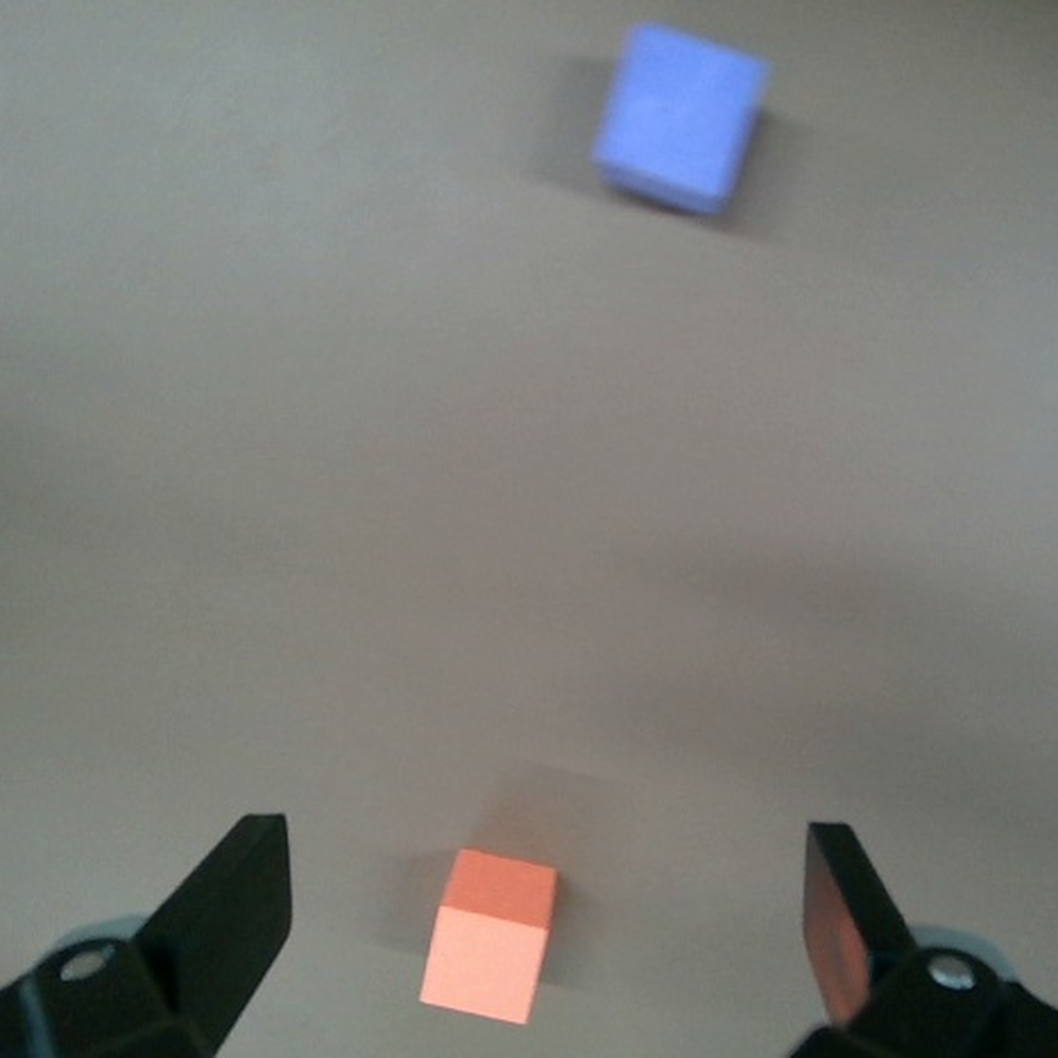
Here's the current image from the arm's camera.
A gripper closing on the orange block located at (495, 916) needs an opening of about 0.06 m.
